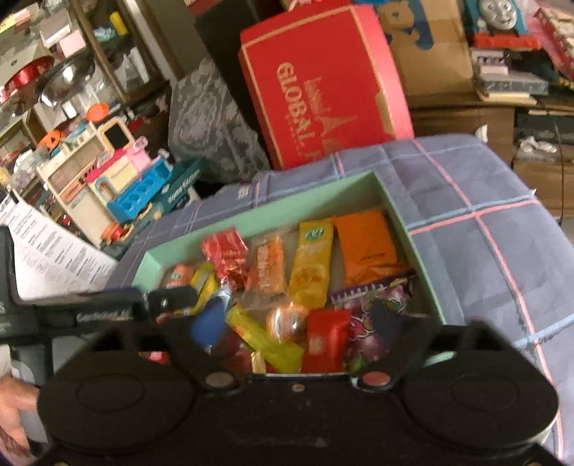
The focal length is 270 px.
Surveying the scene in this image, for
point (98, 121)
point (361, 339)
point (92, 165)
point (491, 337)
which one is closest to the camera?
point (491, 337)

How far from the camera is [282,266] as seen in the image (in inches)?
11.82

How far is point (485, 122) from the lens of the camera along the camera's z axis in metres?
0.48

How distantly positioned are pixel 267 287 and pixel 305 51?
19.59 inches

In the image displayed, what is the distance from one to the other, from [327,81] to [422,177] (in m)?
0.31

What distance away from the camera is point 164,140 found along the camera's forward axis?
1.11 m

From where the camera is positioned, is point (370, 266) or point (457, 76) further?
point (457, 76)

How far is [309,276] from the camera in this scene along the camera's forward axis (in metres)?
0.28

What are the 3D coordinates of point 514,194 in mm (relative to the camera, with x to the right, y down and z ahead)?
(296, -57, 270)

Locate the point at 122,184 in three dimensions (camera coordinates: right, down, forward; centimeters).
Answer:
(-65.2, -19.7, 83.1)

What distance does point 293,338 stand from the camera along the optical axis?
24.4 cm

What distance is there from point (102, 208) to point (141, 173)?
217 millimetres

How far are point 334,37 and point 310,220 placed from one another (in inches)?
16.13

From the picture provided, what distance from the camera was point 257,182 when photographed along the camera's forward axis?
520 millimetres

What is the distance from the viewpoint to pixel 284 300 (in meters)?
0.27

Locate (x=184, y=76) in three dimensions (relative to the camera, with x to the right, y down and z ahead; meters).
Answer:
(-0.593, -0.847, 1.128)

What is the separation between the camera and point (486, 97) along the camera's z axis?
43.4cm

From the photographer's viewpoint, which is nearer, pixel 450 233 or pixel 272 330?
pixel 272 330

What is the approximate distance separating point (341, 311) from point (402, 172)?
0.26 meters

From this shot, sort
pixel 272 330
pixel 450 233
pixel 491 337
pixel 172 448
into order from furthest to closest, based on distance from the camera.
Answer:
pixel 450 233 > pixel 272 330 > pixel 491 337 > pixel 172 448

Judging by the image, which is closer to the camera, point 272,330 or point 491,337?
point 491,337

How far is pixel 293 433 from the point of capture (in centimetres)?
4.0

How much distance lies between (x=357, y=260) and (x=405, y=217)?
99 millimetres
